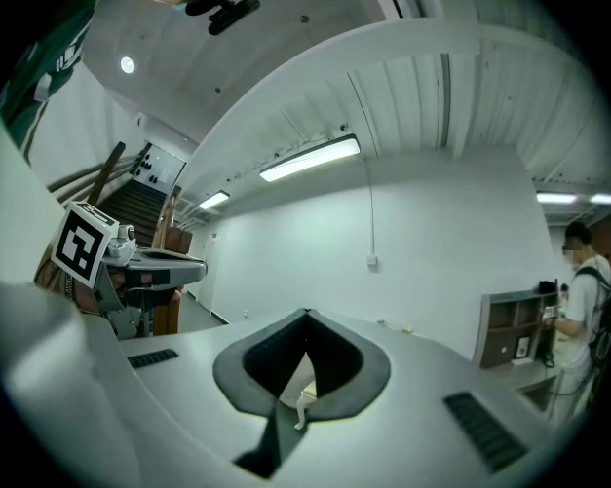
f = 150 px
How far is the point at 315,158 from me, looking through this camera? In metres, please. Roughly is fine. approx. 1.3 metres
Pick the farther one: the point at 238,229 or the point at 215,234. the point at 215,234
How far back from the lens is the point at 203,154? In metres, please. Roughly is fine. approx. 1.5 metres
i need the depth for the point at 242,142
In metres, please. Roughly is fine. approx. 1.5 metres
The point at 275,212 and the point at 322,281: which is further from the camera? the point at 275,212
